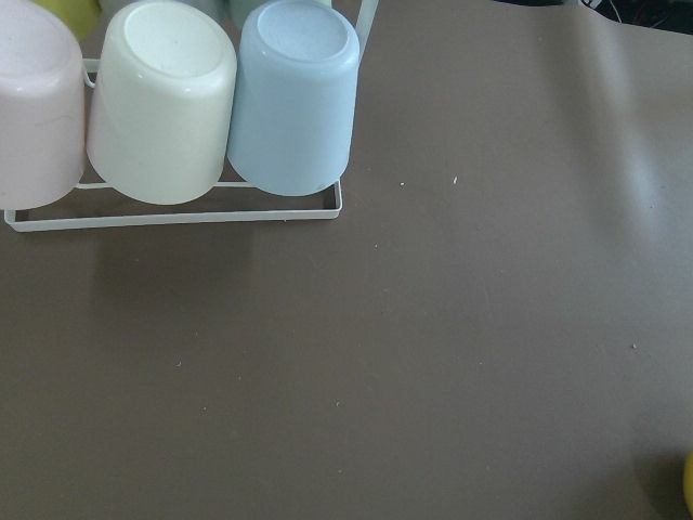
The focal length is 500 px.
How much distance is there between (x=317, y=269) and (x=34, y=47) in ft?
0.716

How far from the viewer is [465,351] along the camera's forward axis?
1.244 feet

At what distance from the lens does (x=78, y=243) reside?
0.345 m

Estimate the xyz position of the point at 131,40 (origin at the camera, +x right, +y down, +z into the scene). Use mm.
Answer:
(-93, -96, 216)

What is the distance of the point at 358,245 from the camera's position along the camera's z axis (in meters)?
0.387

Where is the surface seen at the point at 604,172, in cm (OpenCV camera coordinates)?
(23.5, -8.2, 45.9)

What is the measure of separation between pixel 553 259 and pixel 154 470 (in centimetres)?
33.8

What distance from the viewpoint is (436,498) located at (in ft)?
1.125

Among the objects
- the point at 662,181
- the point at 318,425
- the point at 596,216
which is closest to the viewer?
the point at 318,425

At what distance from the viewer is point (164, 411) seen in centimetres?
32.4

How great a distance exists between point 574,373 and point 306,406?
8.30 inches

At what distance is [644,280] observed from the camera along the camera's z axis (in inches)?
17.06

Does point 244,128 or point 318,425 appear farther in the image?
point 318,425

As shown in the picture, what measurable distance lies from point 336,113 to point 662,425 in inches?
13.92

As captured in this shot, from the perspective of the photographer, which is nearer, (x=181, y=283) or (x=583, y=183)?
(x=181, y=283)

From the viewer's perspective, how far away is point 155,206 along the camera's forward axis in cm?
36.2

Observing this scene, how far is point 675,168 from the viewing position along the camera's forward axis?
479 millimetres

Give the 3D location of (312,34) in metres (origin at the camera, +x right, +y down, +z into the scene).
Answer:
(-0.017, -0.110, 0.241)

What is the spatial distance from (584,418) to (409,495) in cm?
15.0

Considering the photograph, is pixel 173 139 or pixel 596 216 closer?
pixel 173 139

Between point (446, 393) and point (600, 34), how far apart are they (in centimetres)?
40.5

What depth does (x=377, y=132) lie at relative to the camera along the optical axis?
0.421 m

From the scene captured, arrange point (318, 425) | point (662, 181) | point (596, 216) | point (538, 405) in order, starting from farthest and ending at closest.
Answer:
point (662, 181) > point (596, 216) > point (538, 405) > point (318, 425)
